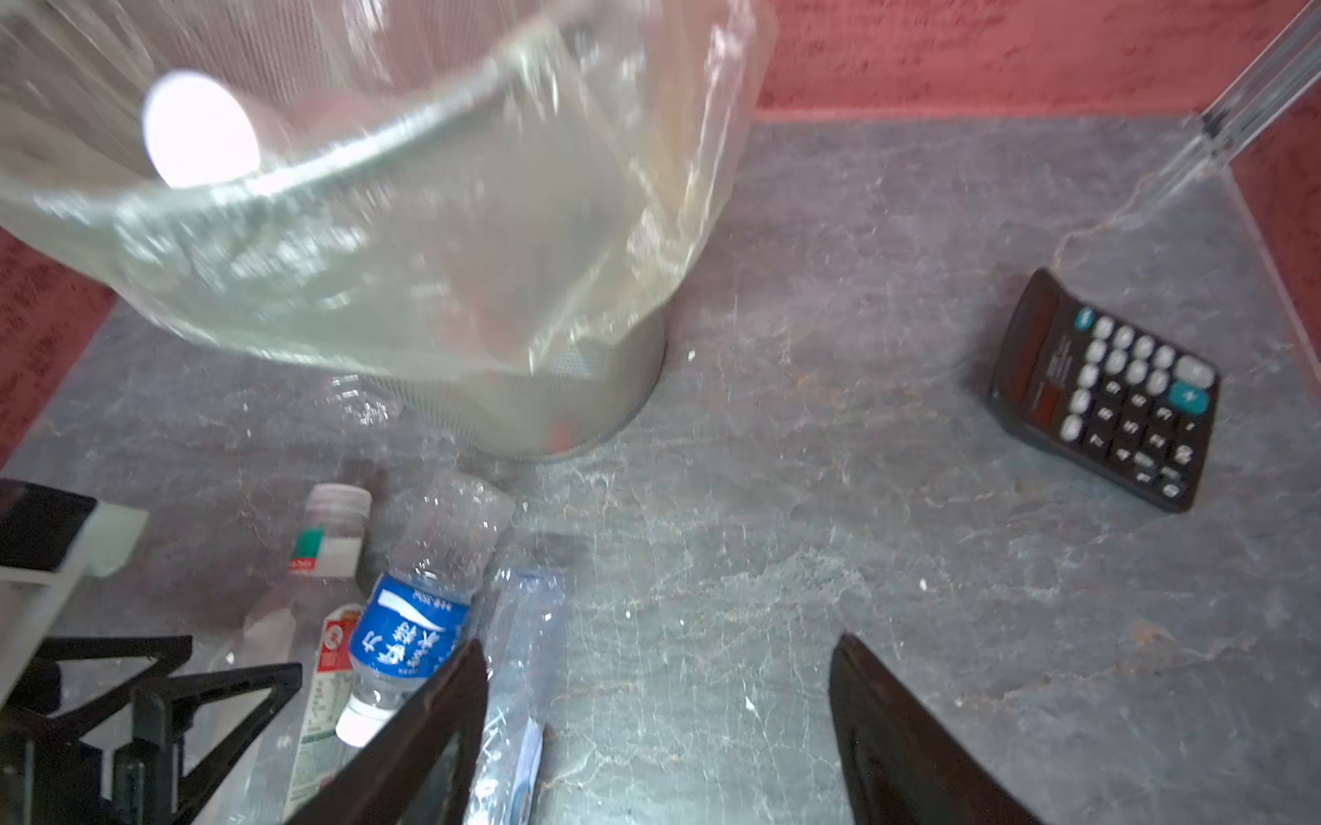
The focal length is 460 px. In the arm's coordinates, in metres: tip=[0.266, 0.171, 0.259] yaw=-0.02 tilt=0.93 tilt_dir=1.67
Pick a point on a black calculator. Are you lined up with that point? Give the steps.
Black calculator: at (1098, 390)
Going straight down, the gripper lands at: (711, 658)
Gap right in the image ≈ 0.282 m
Gap up in the image ≈ 0.162 m
Image right, in the arm's axes = (cos(yaw), sin(yaw)) = (cos(-0.02), sin(-0.02)) = (1.000, -0.020)
Image up, in the arm's axes = (-sin(yaw), cos(yaw)) = (0.020, 1.000)
Move = gap right × image right + gap up × image up = 0.282 × (1.000, -0.020) + 0.162 × (0.020, 1.000) = (0.285, 0.156) m
New position = tip + move = (0.266, 0.171) + (0.285, 0.156) = (0.551, 0.327) m
Length of the move = √(0.285² + 0.156²) = 0.325 m
Lined up (within 0.02 m)? 0.325 ≥ 0.02, so no
